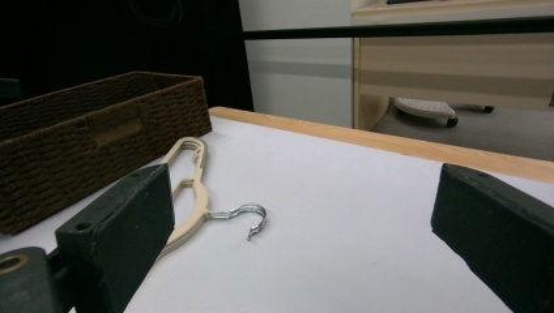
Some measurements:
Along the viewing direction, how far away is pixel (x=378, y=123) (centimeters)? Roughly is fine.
194 cm
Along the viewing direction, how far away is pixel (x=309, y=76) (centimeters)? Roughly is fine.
164 cm
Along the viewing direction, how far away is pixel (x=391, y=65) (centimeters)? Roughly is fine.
141 cm
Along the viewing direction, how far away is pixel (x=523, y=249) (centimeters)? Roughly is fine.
7 cm
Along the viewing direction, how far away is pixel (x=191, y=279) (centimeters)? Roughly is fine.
29 cm
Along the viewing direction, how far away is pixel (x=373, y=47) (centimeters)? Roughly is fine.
143 cm
